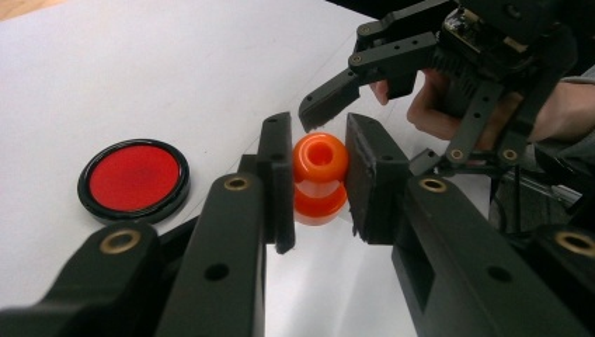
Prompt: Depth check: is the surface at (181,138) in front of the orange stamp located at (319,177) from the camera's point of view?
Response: No.

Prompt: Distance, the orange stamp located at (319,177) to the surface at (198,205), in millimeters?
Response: 137mm.

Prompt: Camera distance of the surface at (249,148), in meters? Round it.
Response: 0.25m.

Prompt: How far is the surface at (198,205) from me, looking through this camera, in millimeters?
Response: 213mm.

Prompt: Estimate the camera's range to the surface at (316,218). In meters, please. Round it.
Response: 0.11m.

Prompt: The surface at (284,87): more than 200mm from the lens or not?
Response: Yes.

